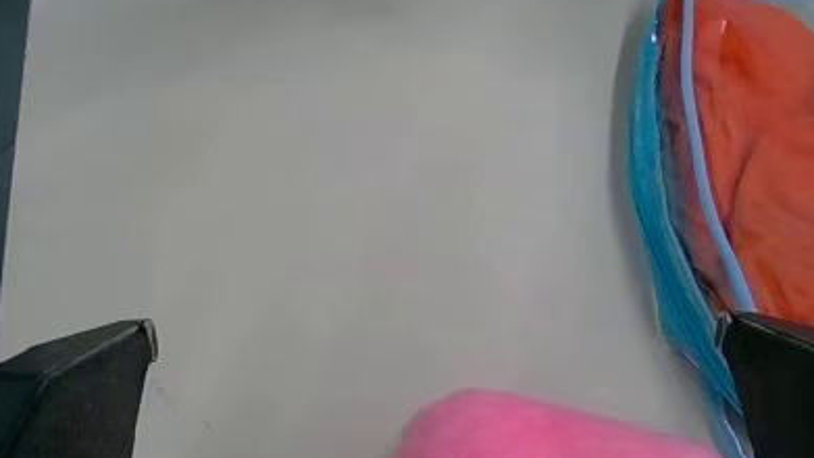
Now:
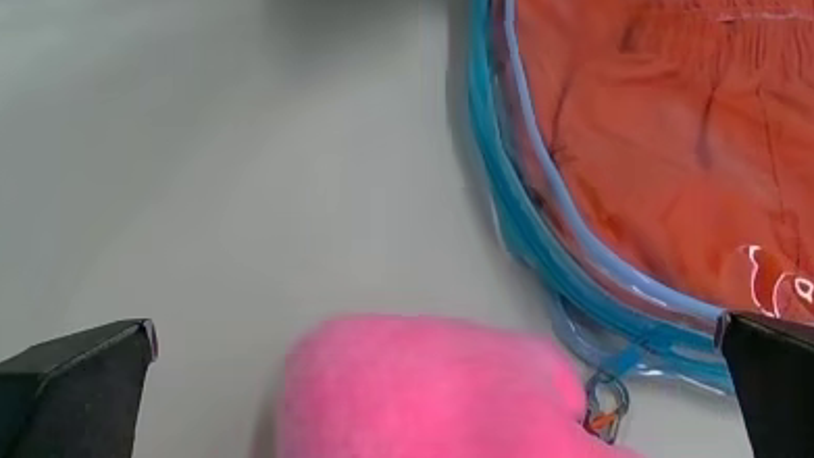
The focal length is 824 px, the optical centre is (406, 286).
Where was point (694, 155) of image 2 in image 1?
out of view
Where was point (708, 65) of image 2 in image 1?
out of view
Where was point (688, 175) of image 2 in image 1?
out of view
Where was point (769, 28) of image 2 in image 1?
out of view
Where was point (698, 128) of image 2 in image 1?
out of view
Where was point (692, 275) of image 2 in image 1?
out of view
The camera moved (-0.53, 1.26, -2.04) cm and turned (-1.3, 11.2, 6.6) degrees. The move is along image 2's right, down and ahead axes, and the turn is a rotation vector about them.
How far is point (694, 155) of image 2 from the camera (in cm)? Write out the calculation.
In image 1: out of view, so can't triangulate
Depth by eye ≈ 28.9 cm
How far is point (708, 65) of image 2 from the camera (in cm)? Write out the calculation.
In image 1: out of view, so can't triangulate
Depth by eye ≈ 31.9 cm
